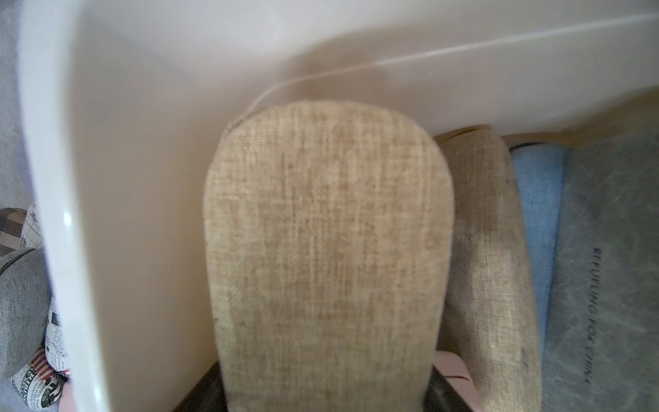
Question: Please estimate how far pixel 226,79 lies from pixel 383,44. Answer in millimetres. Reply in plain English.
Answer: Best guess: 44mm.

Question: What's nearer the camera in this picture, pixel 528,224 or pixel 504,62? Reply in plain English.
Answer: Closer: pixel 504,62

Question: Taking depth into account, what's the distance between pixel 493,198 and pixel 561,59 in millimetres? Reply in plain English.
Answer: About 66mm, straight-line.

Question: distance from camera to pixel 575,172 in millimetres? Reply in plain English.
Answer: Somewhere near 128mm.

Question: Distance from camera to pixel 493,198: does it exceed 60mm?
Answer: yes

